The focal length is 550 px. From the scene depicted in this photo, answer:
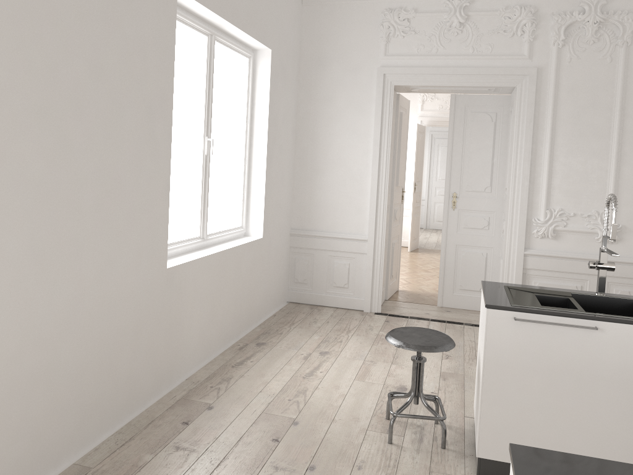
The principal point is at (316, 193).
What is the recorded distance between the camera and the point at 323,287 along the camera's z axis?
598 cm

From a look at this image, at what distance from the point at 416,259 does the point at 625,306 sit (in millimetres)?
6472

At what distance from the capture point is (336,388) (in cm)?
379

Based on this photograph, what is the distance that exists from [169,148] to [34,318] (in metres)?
1.36

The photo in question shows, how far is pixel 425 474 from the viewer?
2777 mm

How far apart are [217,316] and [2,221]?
232 centimetres

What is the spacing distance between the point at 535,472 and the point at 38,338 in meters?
2.15

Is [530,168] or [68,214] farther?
[530,168]

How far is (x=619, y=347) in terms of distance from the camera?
2.58 metres

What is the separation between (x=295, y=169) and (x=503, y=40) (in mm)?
2510

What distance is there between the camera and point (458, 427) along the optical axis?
10.9 ft

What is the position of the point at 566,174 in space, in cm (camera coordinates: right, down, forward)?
(243, -19, 532)

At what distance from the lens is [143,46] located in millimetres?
3113

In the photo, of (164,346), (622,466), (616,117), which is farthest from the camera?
(616,117)

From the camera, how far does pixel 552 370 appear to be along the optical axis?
266 centimetres

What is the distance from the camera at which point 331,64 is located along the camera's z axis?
5.88 meters

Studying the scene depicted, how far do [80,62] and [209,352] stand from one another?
2466 mm

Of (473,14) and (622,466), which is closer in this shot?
(622,466)

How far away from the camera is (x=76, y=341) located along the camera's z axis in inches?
107

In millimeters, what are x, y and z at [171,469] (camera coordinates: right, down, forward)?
(-717, 1361, 2702)

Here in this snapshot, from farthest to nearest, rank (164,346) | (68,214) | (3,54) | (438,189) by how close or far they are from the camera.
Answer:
(438,189) → (164,346) → (68,214) → (3,54)

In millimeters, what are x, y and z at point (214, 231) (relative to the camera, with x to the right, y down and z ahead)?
(-878, 327, 4720)
